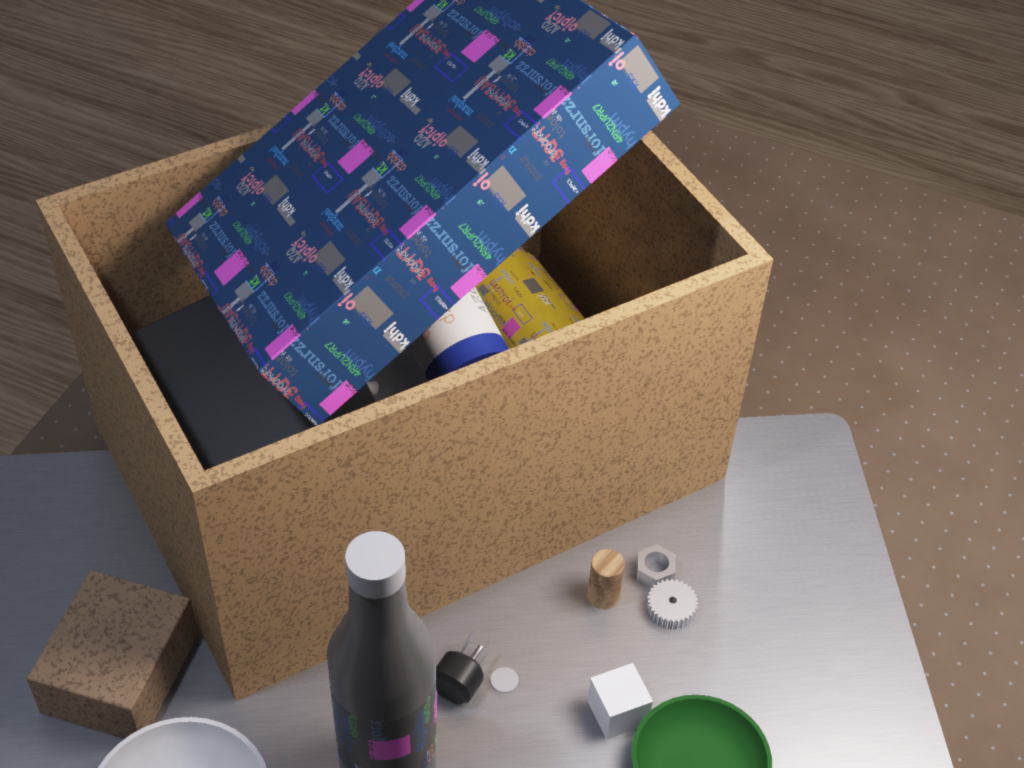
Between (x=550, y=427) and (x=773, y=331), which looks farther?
(x=773, y=331)

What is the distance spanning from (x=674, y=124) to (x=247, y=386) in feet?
1.89

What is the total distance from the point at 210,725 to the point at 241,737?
22 mm

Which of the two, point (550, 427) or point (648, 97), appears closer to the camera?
point (648, 97)

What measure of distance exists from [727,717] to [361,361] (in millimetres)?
332

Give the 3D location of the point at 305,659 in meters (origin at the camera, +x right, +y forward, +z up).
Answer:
(-0.133, 0.994, -0.177)

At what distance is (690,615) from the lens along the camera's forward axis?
1.03 metres

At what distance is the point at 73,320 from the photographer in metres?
1.02

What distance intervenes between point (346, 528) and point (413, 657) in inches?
4.49

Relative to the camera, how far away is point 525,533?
3.369ft

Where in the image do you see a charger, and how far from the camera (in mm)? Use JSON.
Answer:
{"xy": [460, 673], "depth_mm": 973}

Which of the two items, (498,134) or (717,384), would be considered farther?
(717,384)

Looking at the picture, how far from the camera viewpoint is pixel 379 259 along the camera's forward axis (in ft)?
2.76

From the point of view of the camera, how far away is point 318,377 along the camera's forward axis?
0.86 meters

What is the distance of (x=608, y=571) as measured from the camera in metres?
1.01

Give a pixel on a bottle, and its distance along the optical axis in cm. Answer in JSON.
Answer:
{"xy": [382, 665], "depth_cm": 82.3}

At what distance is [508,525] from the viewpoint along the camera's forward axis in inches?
39.71

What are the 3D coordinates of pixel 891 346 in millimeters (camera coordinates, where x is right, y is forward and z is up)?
(297, 1212, 29)

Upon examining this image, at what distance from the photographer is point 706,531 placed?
108.5 cm
